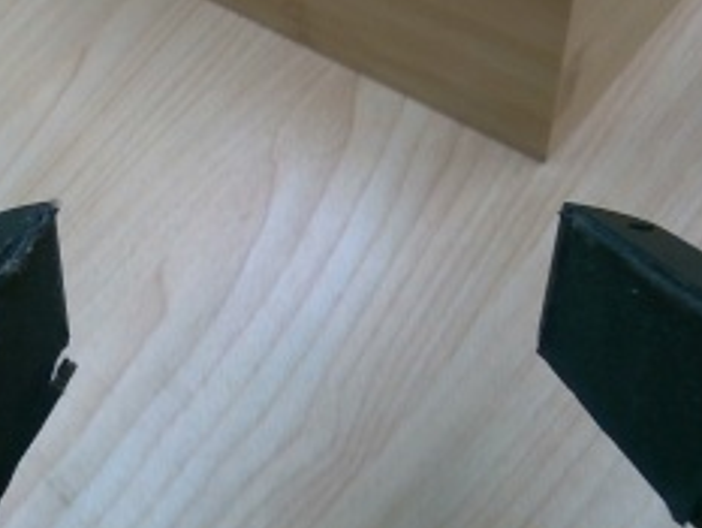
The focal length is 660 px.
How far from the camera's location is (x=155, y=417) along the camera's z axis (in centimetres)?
17.3

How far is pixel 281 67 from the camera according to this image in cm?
22.1

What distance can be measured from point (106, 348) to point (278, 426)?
5.8cm

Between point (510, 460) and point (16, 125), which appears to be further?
point (16, 125)

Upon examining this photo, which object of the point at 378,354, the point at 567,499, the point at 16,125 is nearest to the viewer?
the point at 567,499

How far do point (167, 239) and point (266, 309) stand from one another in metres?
0.042

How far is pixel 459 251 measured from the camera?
7.13 inches

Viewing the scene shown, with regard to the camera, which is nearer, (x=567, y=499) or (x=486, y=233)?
(x=567, y=499)

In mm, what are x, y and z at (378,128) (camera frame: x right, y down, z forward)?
(8, -41, 203)

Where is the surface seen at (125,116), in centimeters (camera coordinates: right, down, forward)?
(-8.0, -5.2, 22.3)

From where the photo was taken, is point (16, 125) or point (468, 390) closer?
point (468, 390)

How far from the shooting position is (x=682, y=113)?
7.46 inches

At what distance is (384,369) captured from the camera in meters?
0.170

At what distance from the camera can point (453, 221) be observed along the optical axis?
185 mm

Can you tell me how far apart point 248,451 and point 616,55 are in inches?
5.67

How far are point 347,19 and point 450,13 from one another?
40mm

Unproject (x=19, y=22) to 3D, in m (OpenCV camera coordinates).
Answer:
(-0.140, -0.102, 0.258)

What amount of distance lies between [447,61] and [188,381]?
111 mm

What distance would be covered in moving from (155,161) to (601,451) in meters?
0.154

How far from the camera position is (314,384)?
0.171 metres

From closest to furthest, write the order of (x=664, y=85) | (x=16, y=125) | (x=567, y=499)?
(x=567, y=499)
(x=664, y=85)
(x=16, y=125)

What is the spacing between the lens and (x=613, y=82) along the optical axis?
19.7 centimetres

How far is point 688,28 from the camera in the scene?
7.93 inches
